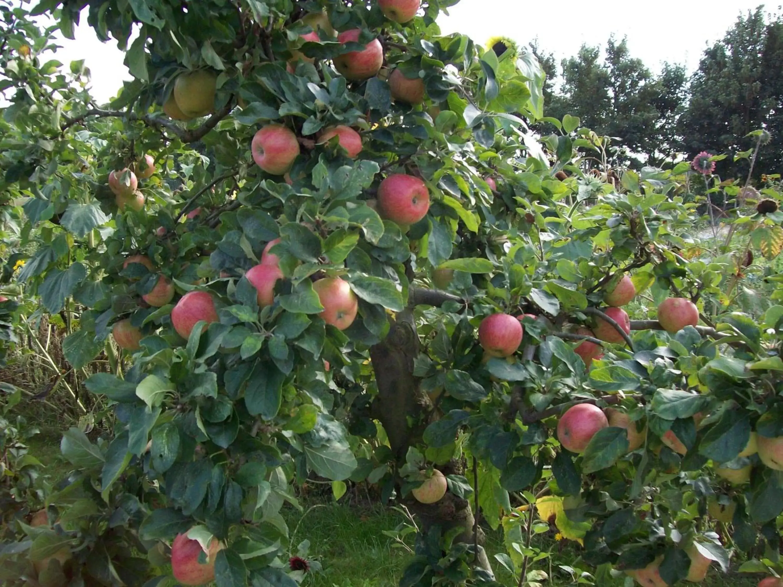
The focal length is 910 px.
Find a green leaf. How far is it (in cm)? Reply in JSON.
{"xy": [114, 462], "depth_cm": 111.3}
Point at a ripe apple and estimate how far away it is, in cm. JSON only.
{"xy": [337, 301], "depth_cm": 114.5}
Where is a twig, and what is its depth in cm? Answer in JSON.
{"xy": [202, 192], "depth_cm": 159.5}
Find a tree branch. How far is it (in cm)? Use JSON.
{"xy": [612, 323], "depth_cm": 147.1}
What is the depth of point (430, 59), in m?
1.310
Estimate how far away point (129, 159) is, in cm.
178.3
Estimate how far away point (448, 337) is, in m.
1.602
